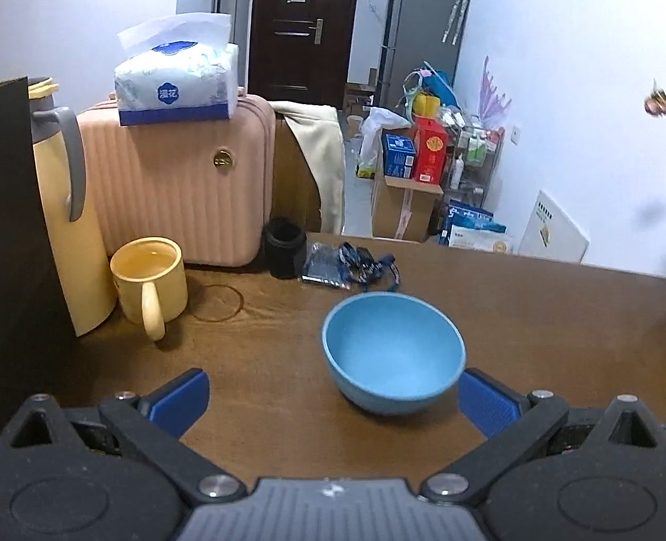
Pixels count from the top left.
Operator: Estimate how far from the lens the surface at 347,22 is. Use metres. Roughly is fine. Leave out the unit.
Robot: 4.0
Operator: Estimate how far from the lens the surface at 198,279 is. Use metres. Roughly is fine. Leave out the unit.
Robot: 0.6
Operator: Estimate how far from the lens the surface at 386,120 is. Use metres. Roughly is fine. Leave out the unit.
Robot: 2.2
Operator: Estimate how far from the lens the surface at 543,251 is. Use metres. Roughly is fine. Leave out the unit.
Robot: 1.5
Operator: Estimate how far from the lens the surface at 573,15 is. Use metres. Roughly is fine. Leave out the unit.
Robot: 1.1
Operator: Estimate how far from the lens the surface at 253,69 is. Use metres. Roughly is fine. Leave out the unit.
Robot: 4.3
